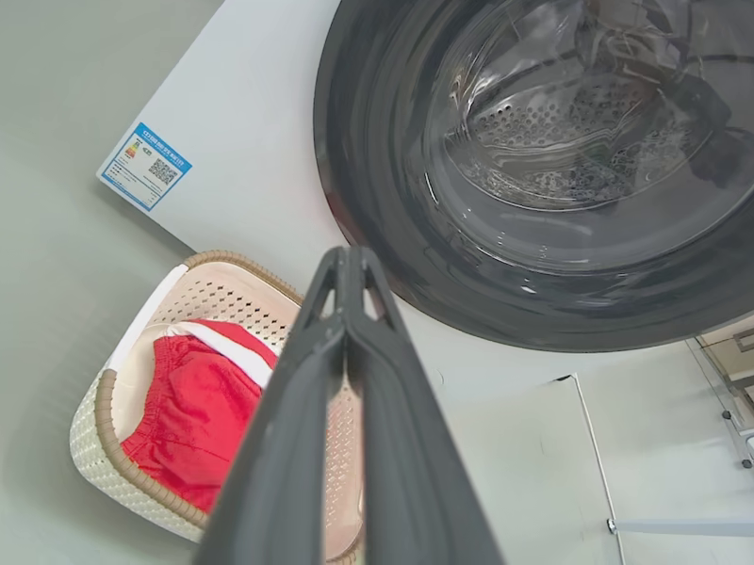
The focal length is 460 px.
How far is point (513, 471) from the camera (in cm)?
93.9
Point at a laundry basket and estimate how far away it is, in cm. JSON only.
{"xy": [217, 288], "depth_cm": 48.1}
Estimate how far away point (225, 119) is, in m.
0.45
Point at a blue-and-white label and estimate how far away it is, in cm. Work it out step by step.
Position in the image: (146, 168)
Opposite edges: (121, 148), (169, 190)
Size in pixels = √((169 - 121)² + (190 - 148)²) = 64 px
Actual size ≈ 6.9 cm
Distance = focal length · actual size / size in pixels = 460 · 6.9 / 64 = 49.6 cm
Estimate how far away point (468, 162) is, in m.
0.45
